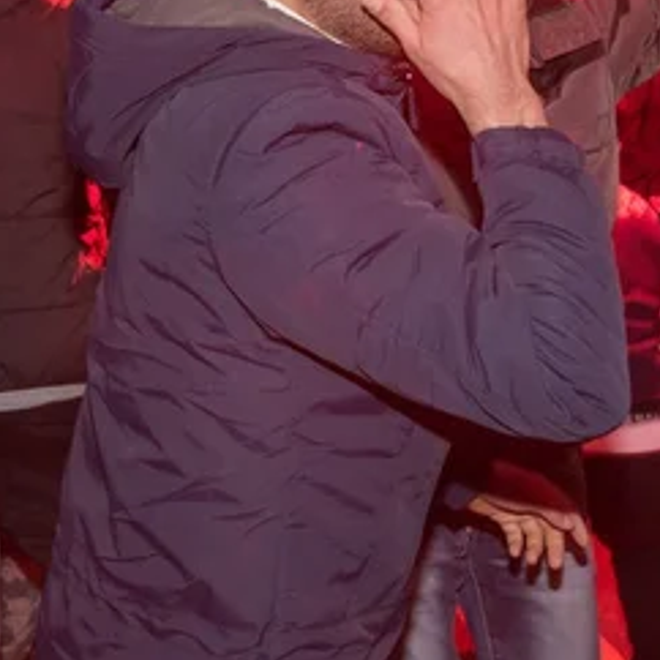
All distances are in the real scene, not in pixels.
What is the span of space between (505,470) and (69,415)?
4.62 feet

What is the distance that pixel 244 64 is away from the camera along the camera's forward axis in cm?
199

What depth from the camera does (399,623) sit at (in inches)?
88.3

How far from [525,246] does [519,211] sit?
0.17 feet

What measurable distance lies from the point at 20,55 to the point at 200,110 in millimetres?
2071

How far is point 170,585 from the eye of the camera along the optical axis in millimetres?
2088

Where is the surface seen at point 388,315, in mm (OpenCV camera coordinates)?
(64, -17, 1820)

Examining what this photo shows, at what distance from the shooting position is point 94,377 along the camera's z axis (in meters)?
2.26

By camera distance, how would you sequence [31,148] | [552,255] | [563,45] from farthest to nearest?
[31,148] → [563,45] → [552,255]

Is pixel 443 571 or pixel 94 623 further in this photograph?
pixel 443 571

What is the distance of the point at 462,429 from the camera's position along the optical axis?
8.76 feet

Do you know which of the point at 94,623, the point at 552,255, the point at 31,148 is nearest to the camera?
the point at 552,255

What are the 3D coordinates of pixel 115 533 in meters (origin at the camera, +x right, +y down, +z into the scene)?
(-0.27, 0.26, 2.14)

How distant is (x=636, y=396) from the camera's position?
4.15m

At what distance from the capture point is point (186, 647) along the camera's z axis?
6.85 ft

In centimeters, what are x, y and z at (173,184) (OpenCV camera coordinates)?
(-19, -18, 202)

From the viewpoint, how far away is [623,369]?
1881 millimetres

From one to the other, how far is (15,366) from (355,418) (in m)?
2.09

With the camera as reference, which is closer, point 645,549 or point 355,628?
point 355,628

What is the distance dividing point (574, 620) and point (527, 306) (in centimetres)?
160

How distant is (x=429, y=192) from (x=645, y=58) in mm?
1667

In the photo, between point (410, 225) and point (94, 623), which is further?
point (94, 623)

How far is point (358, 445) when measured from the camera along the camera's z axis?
2.08m
